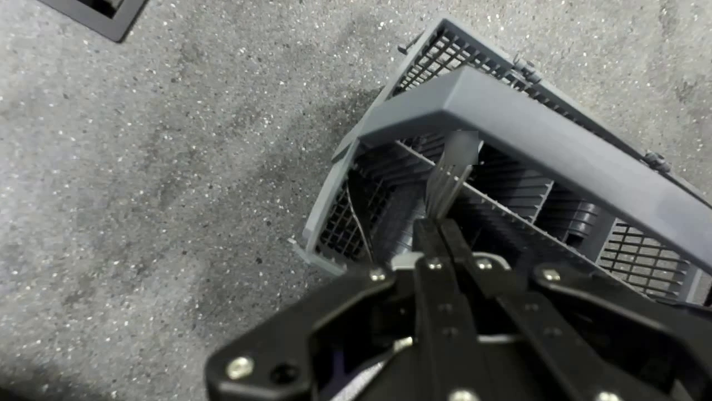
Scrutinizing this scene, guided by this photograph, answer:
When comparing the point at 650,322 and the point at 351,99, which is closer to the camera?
the point at 650,322

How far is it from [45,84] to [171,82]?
8.4 cm

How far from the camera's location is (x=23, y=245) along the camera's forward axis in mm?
286

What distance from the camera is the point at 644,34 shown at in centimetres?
39.0

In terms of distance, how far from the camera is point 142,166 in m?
0.301

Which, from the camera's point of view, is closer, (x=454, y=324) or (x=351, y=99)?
(x=454, y=324)

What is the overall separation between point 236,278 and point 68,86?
18.3 centimetres

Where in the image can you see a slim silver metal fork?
(441, 191)

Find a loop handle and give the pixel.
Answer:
(534, 125)

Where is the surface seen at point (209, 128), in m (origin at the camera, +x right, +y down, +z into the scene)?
(-0.114, -0.055, 0.311)

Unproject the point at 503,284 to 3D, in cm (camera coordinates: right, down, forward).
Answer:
(4.0, 2.3, 11.3)

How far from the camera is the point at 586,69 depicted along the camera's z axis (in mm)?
377

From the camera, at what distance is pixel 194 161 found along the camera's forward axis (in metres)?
0.308

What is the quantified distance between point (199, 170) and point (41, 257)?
0.402ft

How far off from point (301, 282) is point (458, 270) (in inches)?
8.29

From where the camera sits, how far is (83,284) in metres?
0.293

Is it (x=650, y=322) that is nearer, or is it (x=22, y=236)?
(x=650, y=322)

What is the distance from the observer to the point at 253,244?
31.6cm

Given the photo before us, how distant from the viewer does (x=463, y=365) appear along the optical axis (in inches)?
3.02
